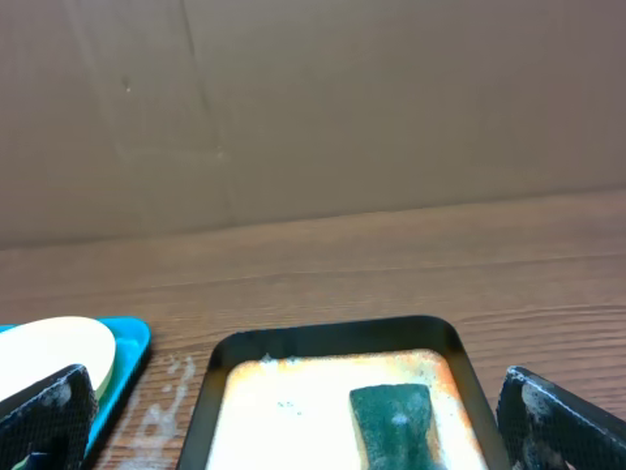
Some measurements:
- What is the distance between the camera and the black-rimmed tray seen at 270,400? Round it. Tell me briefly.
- Looks like 12 inches.
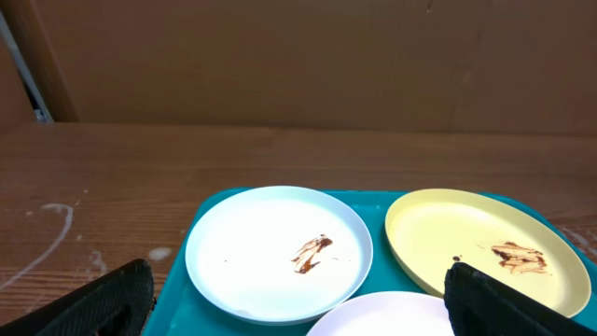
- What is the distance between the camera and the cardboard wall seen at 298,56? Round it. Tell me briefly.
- Looks like 22 inches.
